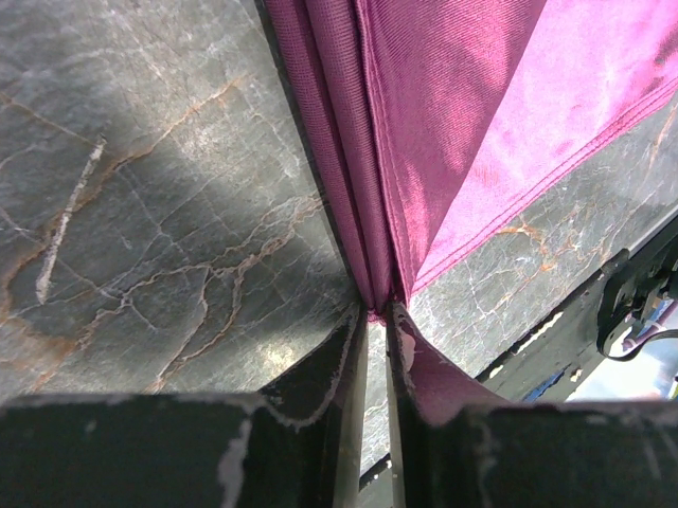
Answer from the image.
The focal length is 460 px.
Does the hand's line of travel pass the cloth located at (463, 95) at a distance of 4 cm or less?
No

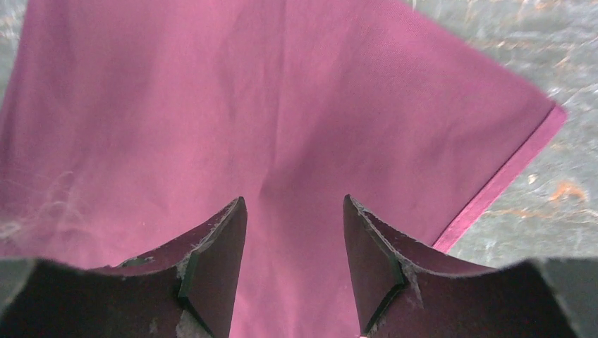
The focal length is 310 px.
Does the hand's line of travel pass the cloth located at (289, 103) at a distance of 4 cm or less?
Yes

